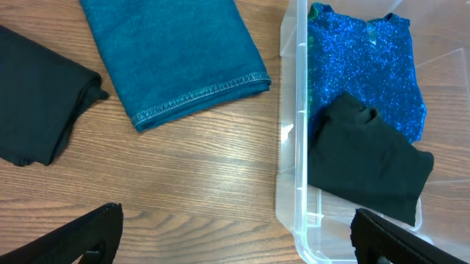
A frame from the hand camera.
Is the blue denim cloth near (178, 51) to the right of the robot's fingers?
No
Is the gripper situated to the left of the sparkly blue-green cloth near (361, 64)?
Yes
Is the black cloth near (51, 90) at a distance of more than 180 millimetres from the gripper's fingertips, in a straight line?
Yes
